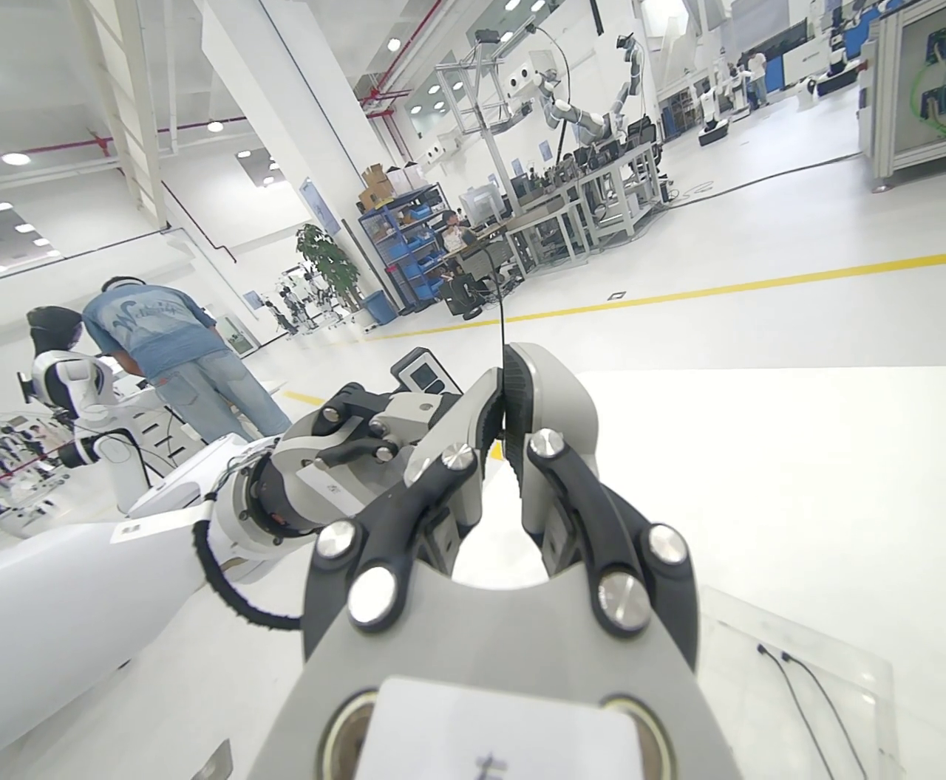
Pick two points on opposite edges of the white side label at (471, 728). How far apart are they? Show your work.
True size: about 3.5 cm
Edge pixels: (369, 728), (635, 728)
Size in pixels = 635 - 369 = 266 px
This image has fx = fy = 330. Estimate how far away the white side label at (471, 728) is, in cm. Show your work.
Distance from the camera = focal length * true size / size in pixels = 330 * 3.5 / 266 = 4.3 cm
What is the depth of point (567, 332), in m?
2.450
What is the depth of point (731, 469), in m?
0.347
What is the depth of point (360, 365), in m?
3.882
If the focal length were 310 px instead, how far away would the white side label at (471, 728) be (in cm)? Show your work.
Distance from the camera = focal length * true size / size in pixels = 310 * 3.5 / 266 = 4.1 cm
